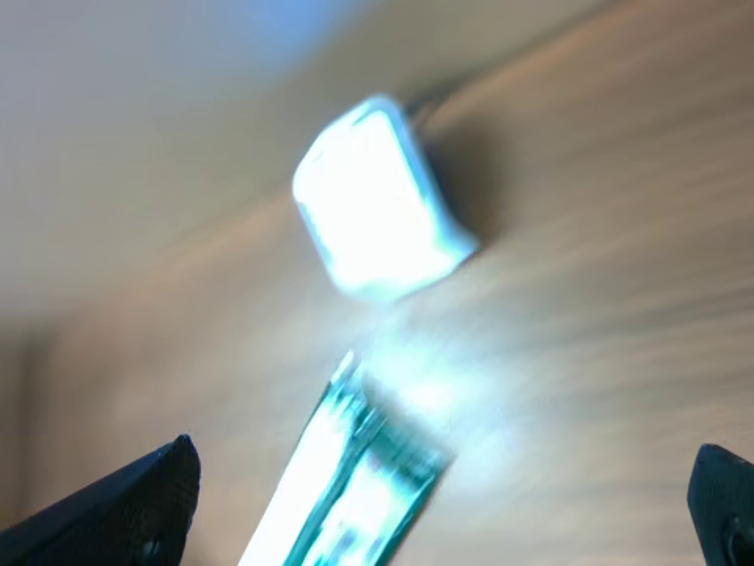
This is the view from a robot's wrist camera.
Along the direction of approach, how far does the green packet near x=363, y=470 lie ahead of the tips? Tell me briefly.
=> 0.267 m or so.
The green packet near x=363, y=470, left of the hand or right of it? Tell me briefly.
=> For the green packet near x=363, y=470, it's left.
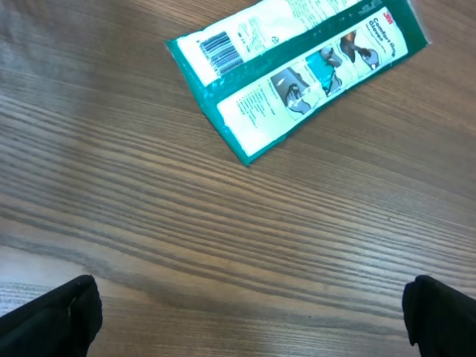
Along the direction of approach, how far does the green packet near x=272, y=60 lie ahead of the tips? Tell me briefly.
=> 0.274 m or so.
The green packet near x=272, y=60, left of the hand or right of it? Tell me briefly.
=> For the green packet near x=272, y=60, it's right.
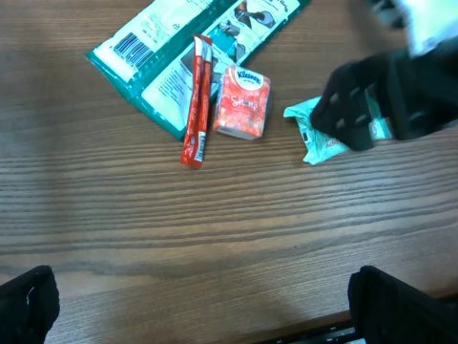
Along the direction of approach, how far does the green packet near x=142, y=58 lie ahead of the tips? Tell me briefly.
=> 0.295 m or so.
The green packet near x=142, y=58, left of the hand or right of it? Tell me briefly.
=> For the green packet near x=142, y=58, it's left.
